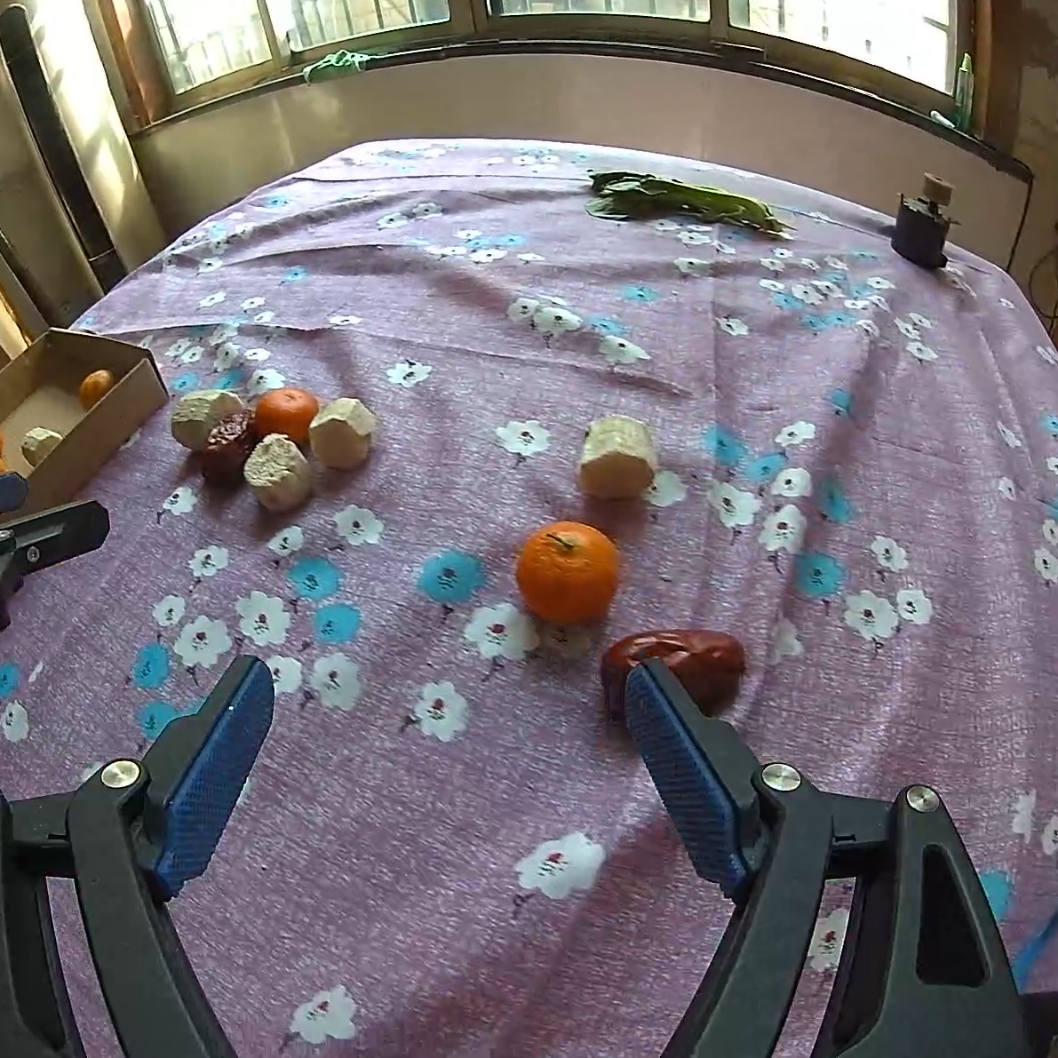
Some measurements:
When the orange @ (567, 570) is moved to the purple flowered cloth @ (453, 863), is the motion up or down in the image?
=> down
Is the orange @ (567, 570) too wide to go between the gripper's fingers at their full opening of 2.2 centimetres? Reply YES or NO.
=> YES
